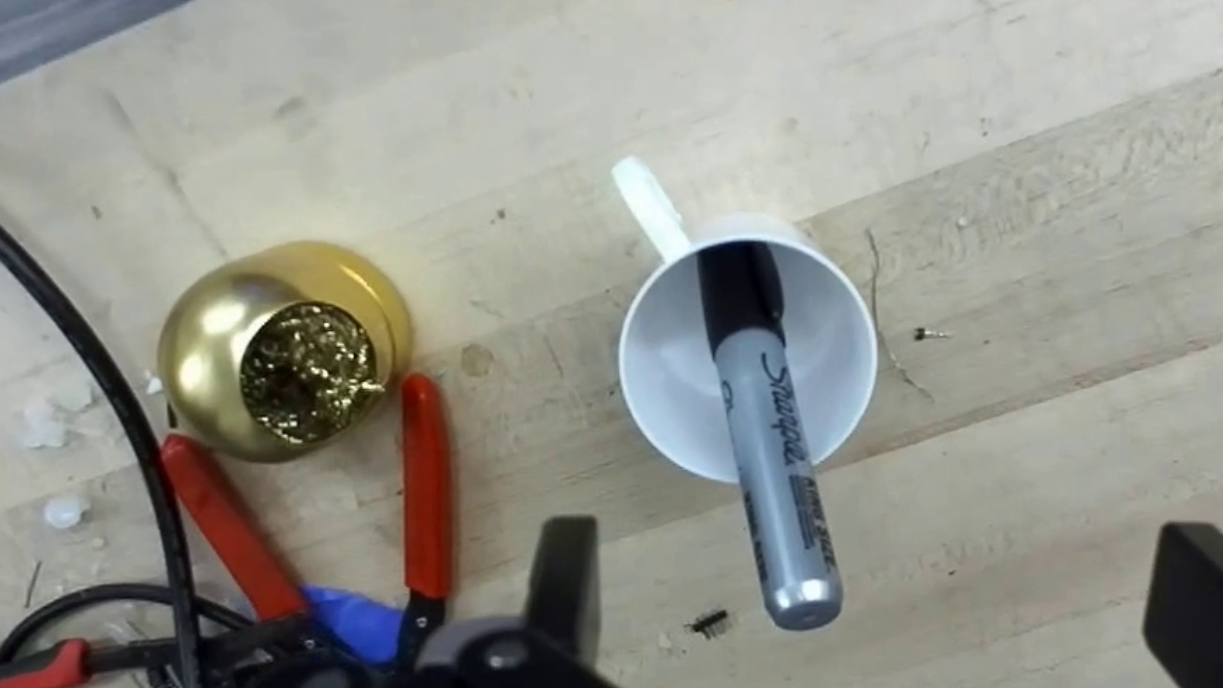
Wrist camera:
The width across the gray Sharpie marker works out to 2.0 cm.
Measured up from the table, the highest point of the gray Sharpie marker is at 13.3 cm.
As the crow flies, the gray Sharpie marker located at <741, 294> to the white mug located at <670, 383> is 3.5 cm.
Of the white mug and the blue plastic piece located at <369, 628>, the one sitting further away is the blue plastic piece.
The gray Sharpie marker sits 31.2 cm from the camera.
